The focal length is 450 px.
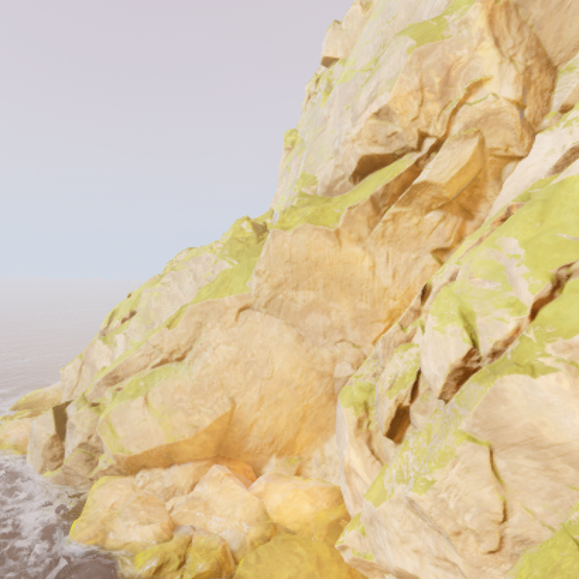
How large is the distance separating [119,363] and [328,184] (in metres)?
12.0

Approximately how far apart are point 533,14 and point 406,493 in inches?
541

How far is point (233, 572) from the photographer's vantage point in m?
14.5

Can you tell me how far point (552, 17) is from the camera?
14272mm

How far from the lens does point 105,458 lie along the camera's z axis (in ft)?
61.9

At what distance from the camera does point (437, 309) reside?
42.2 ft

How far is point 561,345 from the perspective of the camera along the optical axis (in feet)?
32.8

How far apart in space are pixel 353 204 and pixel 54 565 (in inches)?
693

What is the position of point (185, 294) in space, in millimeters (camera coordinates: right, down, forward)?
(-4922, 301, 20967)

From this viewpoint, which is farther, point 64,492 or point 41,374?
point 41,374

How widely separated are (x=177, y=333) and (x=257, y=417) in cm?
494

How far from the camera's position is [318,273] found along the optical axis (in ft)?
54.9

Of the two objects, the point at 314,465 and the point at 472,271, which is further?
the point at 314,465

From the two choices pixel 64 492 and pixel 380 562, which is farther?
pixel 64 492

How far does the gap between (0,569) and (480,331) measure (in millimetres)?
18826

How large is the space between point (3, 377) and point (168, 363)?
37680mm

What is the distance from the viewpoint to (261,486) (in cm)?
1736

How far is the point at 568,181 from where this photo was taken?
40.1 ft

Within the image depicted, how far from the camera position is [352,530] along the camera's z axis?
14.6 metres

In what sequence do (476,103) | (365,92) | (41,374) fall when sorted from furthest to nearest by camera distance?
1. (41,374)
2. (365,92)
3. (476,103)

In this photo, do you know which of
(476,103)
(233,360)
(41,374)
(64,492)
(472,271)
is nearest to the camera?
(472,271)

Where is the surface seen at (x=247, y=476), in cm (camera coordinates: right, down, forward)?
(-183, 814, 1867)

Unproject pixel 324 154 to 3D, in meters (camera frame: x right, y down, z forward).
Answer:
(1.27, -5.19, 18.82)
